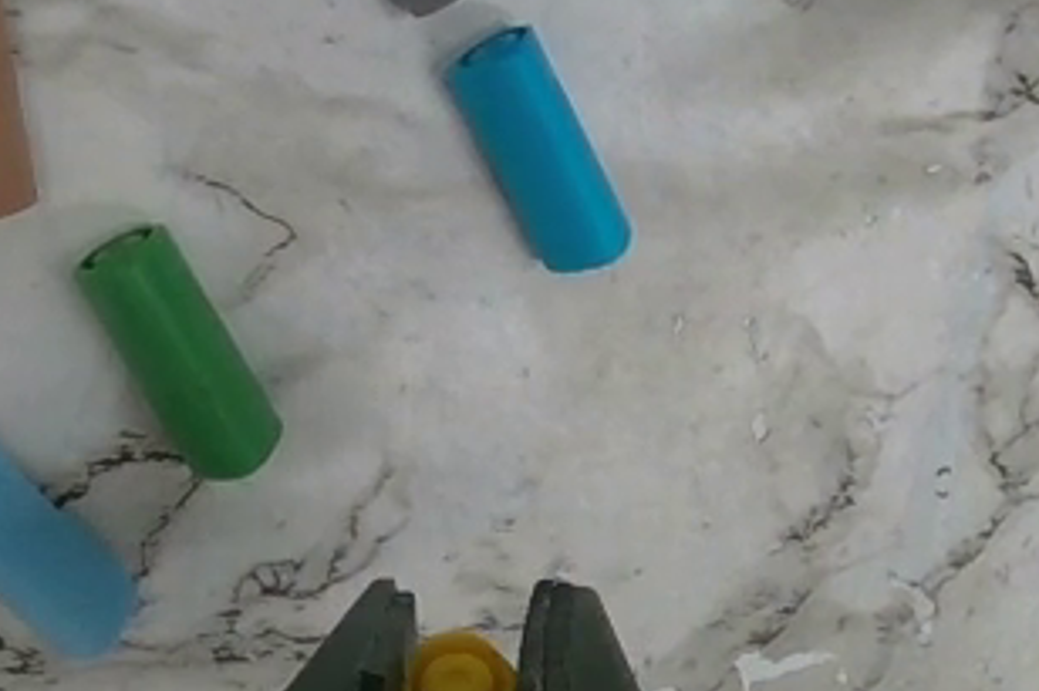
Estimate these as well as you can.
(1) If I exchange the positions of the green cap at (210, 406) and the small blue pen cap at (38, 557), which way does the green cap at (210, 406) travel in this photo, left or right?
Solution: Left
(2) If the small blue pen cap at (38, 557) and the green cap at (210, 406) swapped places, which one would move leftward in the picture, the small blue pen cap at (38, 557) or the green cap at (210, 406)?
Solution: The green cap
